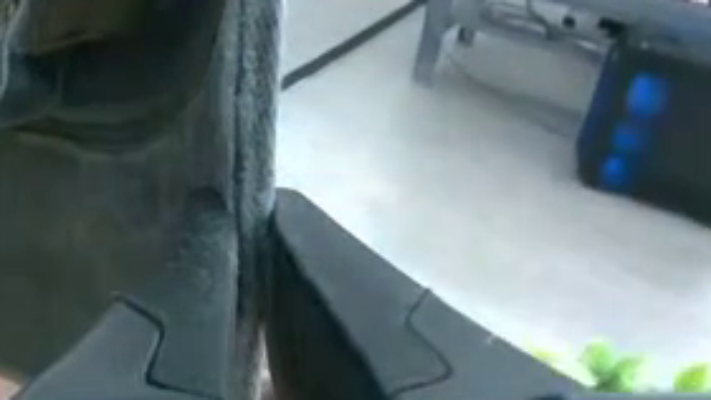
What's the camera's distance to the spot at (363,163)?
Depth: 2.74 m.
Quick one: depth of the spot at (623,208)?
The spot at (623,208) sits about 2.79 m away.
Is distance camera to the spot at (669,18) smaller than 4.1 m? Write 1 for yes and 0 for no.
1
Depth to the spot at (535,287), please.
Maybe 2.35 m.
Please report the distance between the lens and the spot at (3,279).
It's about 0.16 m away.
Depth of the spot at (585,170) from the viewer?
Approximately 2.89 m.
